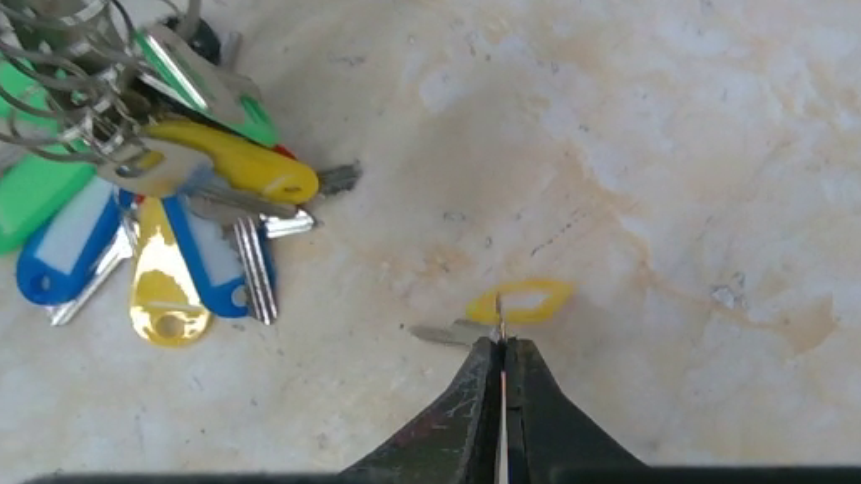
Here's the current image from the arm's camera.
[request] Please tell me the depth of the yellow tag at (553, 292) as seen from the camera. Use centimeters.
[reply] 19.8
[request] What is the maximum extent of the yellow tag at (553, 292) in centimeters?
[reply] 3.1
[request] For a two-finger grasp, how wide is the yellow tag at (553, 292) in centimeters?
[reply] 1.3
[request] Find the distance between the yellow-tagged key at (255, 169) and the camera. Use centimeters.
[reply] 17.0
